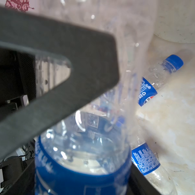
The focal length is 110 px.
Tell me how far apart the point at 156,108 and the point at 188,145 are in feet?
0.27

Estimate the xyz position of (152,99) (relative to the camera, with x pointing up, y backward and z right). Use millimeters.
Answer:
(-3, -283, 126)

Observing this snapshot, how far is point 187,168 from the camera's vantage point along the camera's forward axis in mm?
245

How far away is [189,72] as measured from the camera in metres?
0.26

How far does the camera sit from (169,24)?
221 millimetres

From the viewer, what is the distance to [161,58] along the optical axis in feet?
0.93

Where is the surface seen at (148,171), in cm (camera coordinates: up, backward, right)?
(-4.2, -7.4, 3.0)

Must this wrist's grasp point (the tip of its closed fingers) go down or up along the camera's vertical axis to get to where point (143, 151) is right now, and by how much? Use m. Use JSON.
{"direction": "down", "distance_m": 0.052}

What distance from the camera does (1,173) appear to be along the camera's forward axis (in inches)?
11.42

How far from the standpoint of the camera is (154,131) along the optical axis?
0.28m

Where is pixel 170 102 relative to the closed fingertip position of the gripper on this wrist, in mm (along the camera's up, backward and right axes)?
(37, -172, 171)

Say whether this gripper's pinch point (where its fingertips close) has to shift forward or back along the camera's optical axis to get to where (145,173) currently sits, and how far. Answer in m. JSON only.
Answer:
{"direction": "back", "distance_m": 0.019}

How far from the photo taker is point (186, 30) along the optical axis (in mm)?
221

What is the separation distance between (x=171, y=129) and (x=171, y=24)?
194mm

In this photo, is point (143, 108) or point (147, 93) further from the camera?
point (143, 108)

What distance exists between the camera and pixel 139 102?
0.25 metres

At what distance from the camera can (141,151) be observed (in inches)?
9.19

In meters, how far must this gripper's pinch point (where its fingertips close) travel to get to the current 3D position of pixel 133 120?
0.22

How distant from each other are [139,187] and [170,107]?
0.776 ft

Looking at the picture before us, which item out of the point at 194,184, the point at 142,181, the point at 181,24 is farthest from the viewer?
the point at 194,184

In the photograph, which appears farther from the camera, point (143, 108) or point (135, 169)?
point (143, 108)

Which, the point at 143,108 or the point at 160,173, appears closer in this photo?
the point at 160,173

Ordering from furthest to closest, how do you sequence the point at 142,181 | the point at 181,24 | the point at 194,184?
the point at 194,184 → the point at 181,24 → the point at 142,181

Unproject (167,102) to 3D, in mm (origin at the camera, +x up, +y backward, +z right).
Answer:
(-9, -270, 151)

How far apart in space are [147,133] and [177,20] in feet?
0.71

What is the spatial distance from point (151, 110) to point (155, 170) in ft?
0.38

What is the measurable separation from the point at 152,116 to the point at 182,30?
6.70 inches
